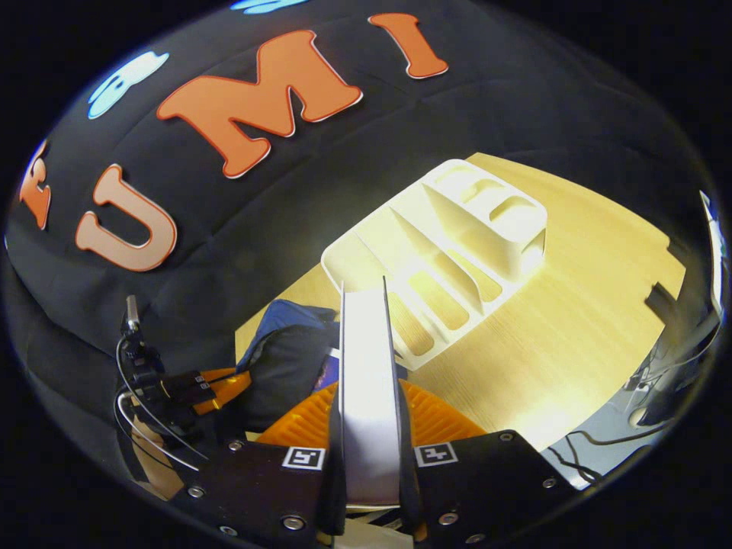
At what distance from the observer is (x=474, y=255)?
0.47 m

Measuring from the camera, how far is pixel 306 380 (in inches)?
11.76

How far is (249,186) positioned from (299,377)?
43.0 centimetres

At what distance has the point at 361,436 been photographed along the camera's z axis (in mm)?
89

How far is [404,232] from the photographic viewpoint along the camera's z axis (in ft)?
1.65

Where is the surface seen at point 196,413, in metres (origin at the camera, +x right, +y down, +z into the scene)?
(-0.186, 0.173, 0.177)

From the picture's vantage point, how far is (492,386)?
317 millimetres

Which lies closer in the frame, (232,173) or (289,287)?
(232,173)

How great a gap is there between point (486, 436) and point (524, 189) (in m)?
0.60

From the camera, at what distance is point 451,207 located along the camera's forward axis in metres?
0.41

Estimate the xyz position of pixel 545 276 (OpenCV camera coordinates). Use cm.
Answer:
(34.0, 0.1, 37.2)

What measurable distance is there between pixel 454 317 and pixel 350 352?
14.00 inches

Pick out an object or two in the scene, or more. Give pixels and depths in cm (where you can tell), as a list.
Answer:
- schoolbag (285, 343)
- bookshelf (449, 244): 53.6 cm

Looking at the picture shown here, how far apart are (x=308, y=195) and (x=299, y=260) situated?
0.629ft

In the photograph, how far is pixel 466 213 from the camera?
0.38 metres

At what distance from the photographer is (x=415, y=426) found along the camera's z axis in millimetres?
85

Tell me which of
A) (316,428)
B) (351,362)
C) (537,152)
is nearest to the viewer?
(316,428)

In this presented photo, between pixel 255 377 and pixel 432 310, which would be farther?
pixel 432 310
